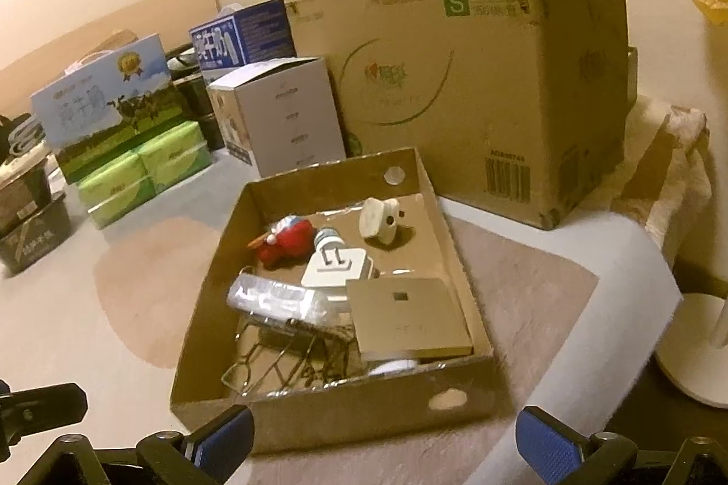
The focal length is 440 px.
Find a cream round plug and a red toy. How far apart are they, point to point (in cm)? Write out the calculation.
Cream round plug: at (381, 214), depth ≈ 42.9 cm
Red toy: at (284, 243), depth ≈ 43.7 cm
Offset in the image plane ≈ 10.4 cm
Depth offset = 43.7 - 42.9 = 0.8 cm
Total distance = √(offset in the image plane² + depth offset²) = √(10.4² + 0.8²) = 10.4 cm
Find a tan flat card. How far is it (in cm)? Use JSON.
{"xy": [406, 323], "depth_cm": 33.1}
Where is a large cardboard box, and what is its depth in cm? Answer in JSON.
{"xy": [461, 90], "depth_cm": 39.8}
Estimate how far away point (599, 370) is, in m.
0.32
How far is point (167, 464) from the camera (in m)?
0.07
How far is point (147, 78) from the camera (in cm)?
64.7
